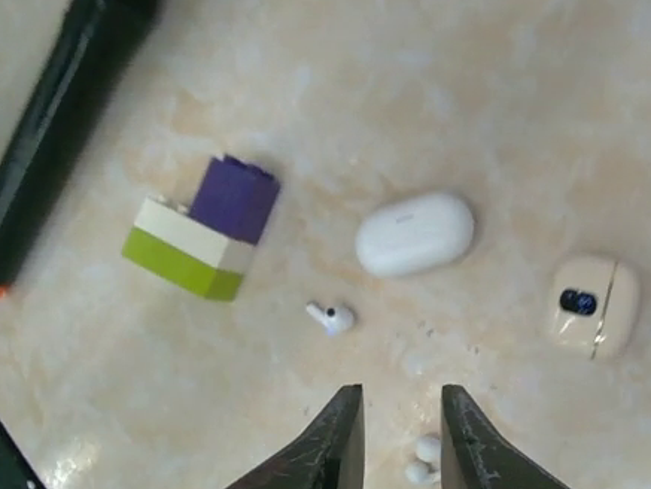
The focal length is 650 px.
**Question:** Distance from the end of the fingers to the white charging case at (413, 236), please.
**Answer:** I'd put it at 0.209 m.

